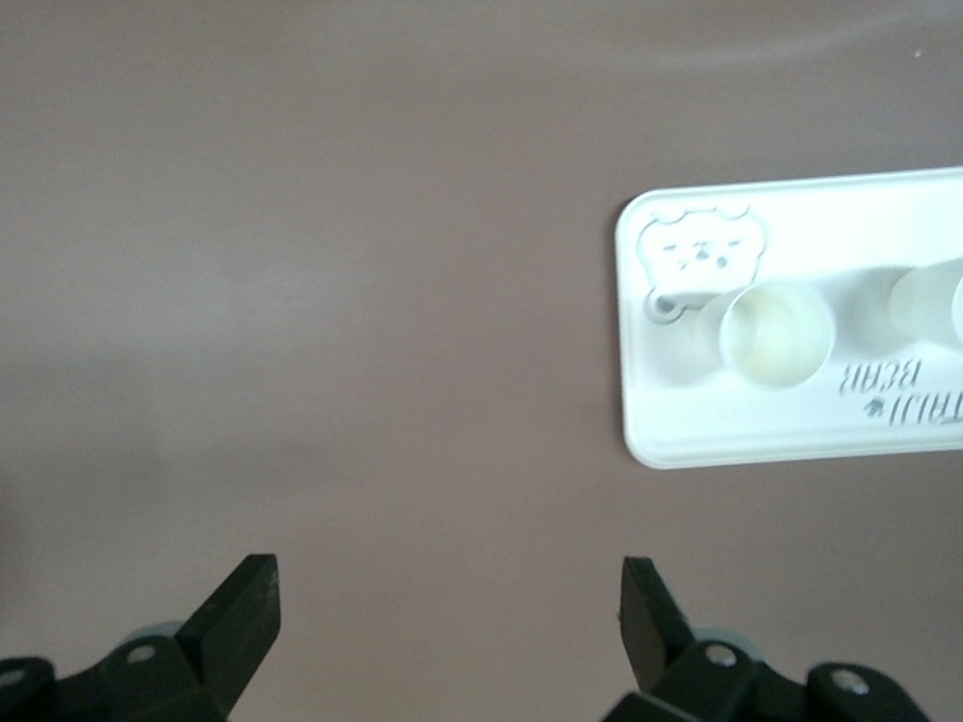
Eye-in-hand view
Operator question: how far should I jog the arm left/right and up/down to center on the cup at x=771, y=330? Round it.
24 centimeters right and 7 centimeters up.
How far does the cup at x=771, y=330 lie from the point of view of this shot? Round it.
About 46 centimeters.
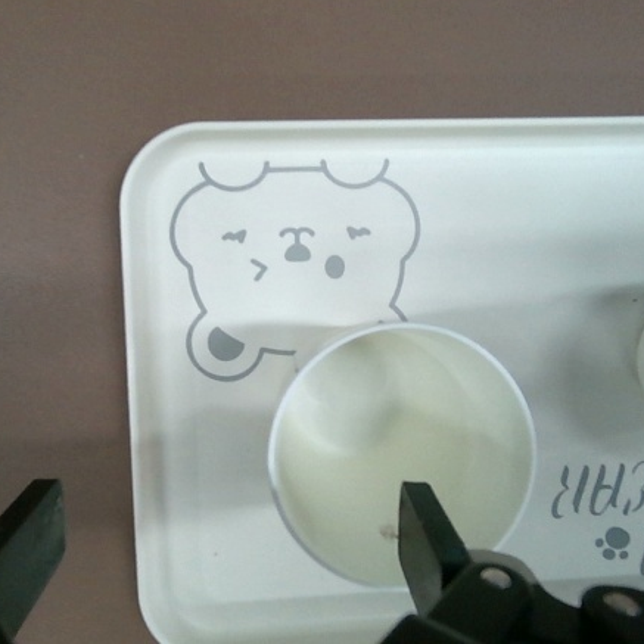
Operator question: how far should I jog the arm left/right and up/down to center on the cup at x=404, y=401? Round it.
7 centimeters right and 1 centimeter up.
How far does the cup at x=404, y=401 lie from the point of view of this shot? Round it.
About 24 centimeters.
